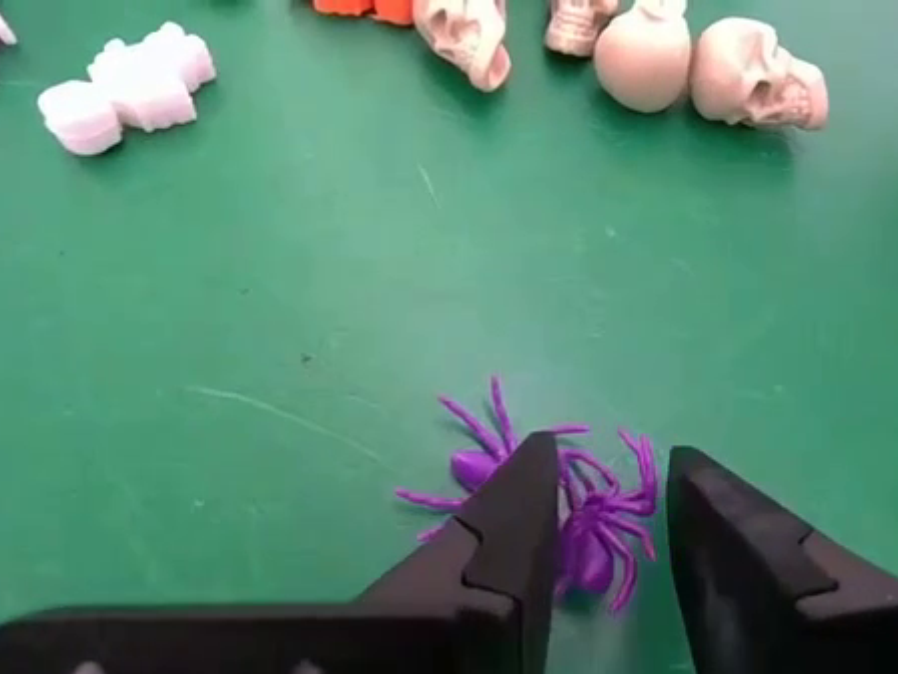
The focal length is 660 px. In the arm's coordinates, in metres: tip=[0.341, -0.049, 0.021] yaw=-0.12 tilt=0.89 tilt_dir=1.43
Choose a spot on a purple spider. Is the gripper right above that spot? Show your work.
Purple spider: at (600, 526)
Spot straight below the gripper: (607, 484)
Error right in the image ≈ -0.002 m
Error up in the image ≈ -0.008 m
Image right, in the arm's axes = (cos(yaw), sin(yaw)) = (cos(-0.12), sin(-0.12)) = (0.993, -0.120)
Image up, in the arm's axes = (-sin(yaw), cos(yaw)) = (0.120, 0.993)
Move = error right × image right + error up × image up = -0.002 × (0.993, -0.120) + (-0.008) × (0.120, 0.993) = (-0.003, -0.008) m
Target = tip + move = (0.341, -0.049) + (-0.003, -0.008) = (0.338, -0.057) m
Distance to move = √((-0.003)² + (-0.008)²) = 0.009 m
Lined up (within 0.02 m)? 0.009 < 0.02, so yes
